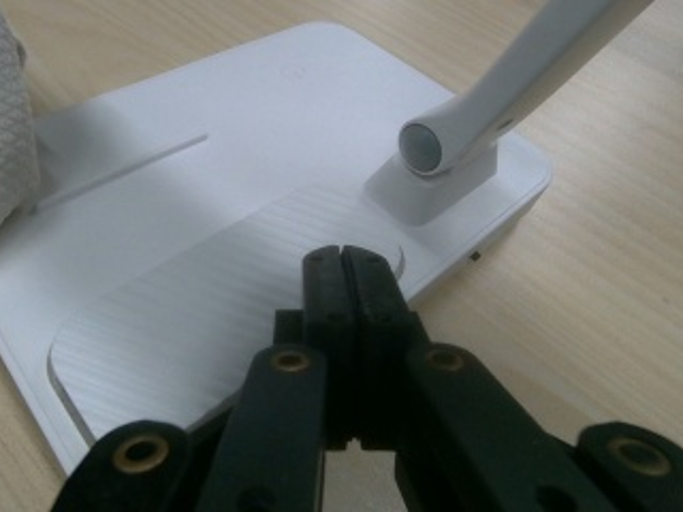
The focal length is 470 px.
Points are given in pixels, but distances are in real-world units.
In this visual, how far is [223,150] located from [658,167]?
0.184m

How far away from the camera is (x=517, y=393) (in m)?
0.134

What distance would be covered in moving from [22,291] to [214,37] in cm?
14.9

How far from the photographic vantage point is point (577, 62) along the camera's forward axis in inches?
3.96

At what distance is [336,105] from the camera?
0.168 m

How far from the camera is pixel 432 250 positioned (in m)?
0.133

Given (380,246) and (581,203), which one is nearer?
(380,246)

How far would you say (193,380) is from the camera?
95 mm

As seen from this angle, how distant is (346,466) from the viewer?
0.113m

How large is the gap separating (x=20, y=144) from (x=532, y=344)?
15.2cm

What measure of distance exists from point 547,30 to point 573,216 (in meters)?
0.109

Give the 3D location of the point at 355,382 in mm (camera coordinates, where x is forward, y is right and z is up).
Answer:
(76, 2, -21)

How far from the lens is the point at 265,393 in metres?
0.061

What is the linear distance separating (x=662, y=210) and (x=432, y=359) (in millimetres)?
170

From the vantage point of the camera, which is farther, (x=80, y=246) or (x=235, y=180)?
(x=235, y=180)

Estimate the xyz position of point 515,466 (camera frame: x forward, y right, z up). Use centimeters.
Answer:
(5.1, 1.8, -2.2)

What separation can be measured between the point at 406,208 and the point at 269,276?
0.046m

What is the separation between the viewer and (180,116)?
151 mm

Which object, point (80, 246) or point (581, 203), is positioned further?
point (581, 203)

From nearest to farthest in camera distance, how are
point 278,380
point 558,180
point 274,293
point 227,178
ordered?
1. point 278,380
2. point 274,293
3. point 227,178
4. point 558,180

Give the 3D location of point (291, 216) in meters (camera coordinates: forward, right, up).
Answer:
(0.126, -0.014, 0.011)

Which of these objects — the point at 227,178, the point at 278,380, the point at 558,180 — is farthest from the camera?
the point at 558,180

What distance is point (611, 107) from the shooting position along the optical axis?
0.761ft
